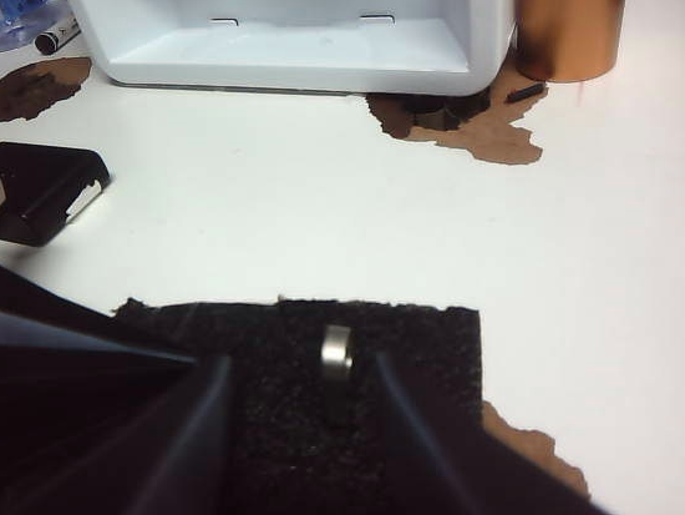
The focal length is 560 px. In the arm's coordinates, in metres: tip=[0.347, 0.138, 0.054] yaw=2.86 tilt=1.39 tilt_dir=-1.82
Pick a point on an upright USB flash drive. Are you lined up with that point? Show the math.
Upright USB flash drive: at (336, 352)
Spot straight below the gripper: (271, 500)
Offset right in the picture: about 0.016 m
Offset up in the picture: about 0.021 m
Picture right, in the arm's axes = (cos(yaw), sin(yaw)) = (cos(2.86), sin(2.86)) = (-0.961, 0.278)
Picture up, in the arm's axes = (-sin(yaw), cos(yaw)) = (-0.278, -0.961)
Move = offset right * picture right + offset up * picture up = 0.016 * (-0.961, 0.278) + 0.021 * (-0.278, -0.961) = (-0.021, -0.016) m
Target = tip + move = (0.347, 0.138) + (-0.021, -0.016) = (0.326, 0.122) m
Distance to move = sqrt((-0.021)^2 + (-0.016)^2) = 0.026 m
Lined up (within 0.02 m)? 0.026 >= 0.02, so no
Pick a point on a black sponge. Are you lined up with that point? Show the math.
Black sponge: at (299, 404)
Spot straight below the gripper: (271, 500)
Offset right in the picture: about 0.006 m
Offset up in the picture: about 0.020 m
Picture right, in the arm's axes = (cos(yaw), sin(yaw)) = (cos(2.86), sin(2.86)) = (-0.961, 0.278)
Picture up, in the arm's axes = (-sin(yaw), cos(yaw)) = (-0.278, -0.961)
Move = offset right * picture right + offset up * picture up = 0.006 * (-0.961, 0.278) + 0.020 * (-0.278, -0.961) = (-0.011, -0.018) m
Target = tip + move = (0.347, 0.138) + (-0.011, -0.018) = (0.336, 0.120) m
Distance to move = sqrt((-0.011)^2 + (-0.018)^2) = 0.021 m
Lined up (within 0.02 m)? 0.021 >= 0.02, so no
